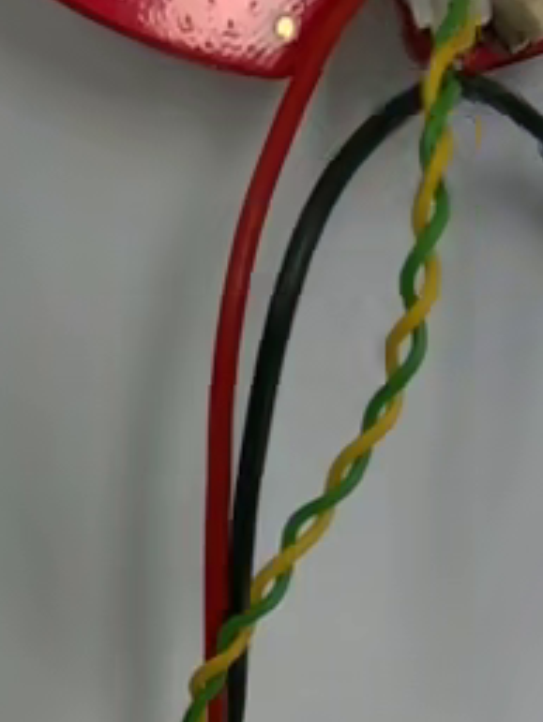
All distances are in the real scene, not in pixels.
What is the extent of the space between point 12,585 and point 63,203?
1.64 inches

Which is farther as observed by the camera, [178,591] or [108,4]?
[178,591]

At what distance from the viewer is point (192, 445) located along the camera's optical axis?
0.115m

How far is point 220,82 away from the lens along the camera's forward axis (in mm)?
107

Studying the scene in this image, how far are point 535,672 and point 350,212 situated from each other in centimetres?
5.6

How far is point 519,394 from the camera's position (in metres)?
0.116

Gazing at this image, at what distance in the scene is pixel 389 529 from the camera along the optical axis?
119 millimetres

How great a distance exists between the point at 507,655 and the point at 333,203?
5.5 centimetres

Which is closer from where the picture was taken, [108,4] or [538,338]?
[108,4]

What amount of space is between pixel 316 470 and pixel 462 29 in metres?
0.047

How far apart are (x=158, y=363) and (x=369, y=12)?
0.127 feet

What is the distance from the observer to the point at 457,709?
125 millimetres

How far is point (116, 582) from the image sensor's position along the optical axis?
11.9cm

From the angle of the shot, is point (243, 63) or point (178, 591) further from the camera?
point (178, 591)

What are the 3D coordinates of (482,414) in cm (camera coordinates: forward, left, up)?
(11.6, -2.2, -0.6)

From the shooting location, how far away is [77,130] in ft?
0.352

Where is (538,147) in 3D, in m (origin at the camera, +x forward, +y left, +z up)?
(0.109, -0.025, 0.020)

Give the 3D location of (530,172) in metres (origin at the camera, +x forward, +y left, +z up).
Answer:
(0.110, -0.025, 0.018)

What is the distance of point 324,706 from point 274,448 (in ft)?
0.105

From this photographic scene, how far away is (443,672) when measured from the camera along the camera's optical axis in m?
0.124

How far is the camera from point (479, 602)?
12.1 centimetres
